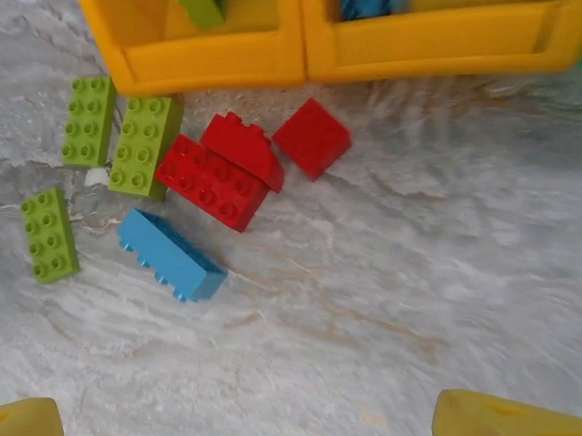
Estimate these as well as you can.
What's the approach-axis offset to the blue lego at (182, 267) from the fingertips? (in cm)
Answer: 13.9 cm
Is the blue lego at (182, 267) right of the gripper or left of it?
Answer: left
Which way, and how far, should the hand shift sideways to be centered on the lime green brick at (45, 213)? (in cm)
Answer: 13.9 cm to the left
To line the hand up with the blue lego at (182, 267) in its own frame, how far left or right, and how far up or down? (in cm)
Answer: 3.4 cm to the left / 3.3 cm down
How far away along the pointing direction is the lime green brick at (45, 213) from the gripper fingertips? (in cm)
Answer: 20.7 cm
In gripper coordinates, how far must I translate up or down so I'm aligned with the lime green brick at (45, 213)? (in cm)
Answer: 2.5 cm down
